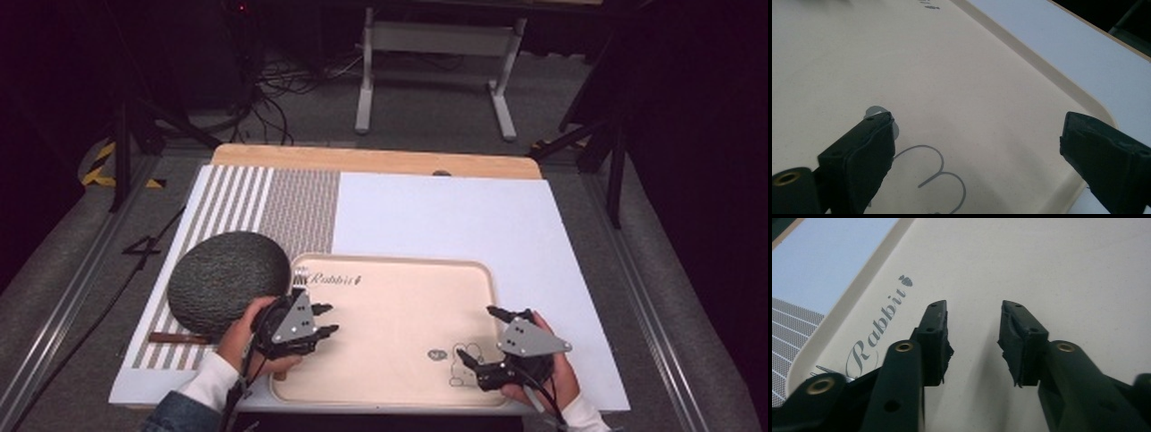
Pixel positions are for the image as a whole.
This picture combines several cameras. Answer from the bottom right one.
The distance from the camera to the spot at pixel x=1026, y=341 is 77 mm.
The picture puts the spot at pixel x=978, y=258 at a depth of 170 mm.
The vector from the spot at pixel x=978, y=258 to the bare tray floor at x=1058, y=272 has a length of 66 mm.
From where the picture was taken, the spot at pixel x=1083, y=242 is about 148 mm away.
Looking through the camera, the bare tray floor at x=1058, y=272 is about 142 mm away.
The spot at pixel x=792, y=376 sits 149 mm from the camera.
The distance from the camera to the spot at pixel x=872, y=275 is 195 mm.
Between the spot at pixel x=872, y=275 and the spot at pixel x=796, y=367, the distance is 103 mm.
